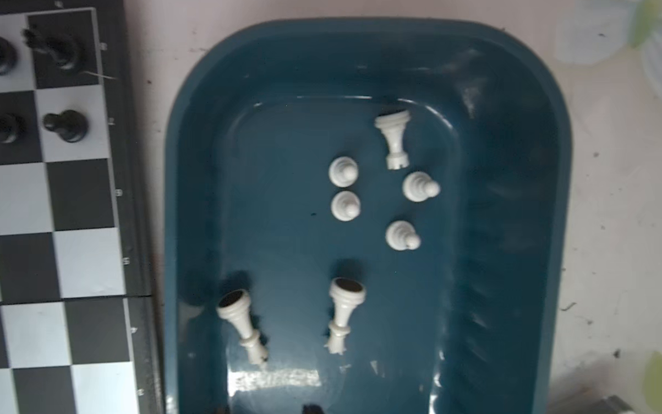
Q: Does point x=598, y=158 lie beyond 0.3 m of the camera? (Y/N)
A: N
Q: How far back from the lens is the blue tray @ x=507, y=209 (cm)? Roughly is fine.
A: about 20 cm
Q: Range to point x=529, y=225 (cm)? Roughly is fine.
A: about 18 cm
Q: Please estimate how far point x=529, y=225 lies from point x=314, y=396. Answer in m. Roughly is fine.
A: about 0.15 m
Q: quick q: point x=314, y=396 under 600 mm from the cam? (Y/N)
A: Y
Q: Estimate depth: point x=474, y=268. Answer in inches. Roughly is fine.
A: about 9 in
